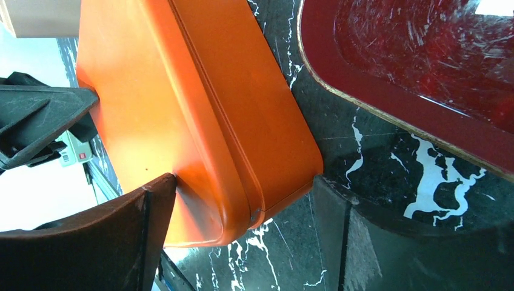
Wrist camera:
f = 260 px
Query: Does the ray from the fingers go within 2 centimetres of the orange compartmented box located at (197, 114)? Return JSON.
Result: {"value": false}
Query: gap between jaw tips and the dark red tray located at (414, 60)? [centimetres] Return JSON.
Result: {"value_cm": 9.9}
Query: Give me the depth of the orange compartmented box. [centimetres] Return JSON.
Result: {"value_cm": 11.4}
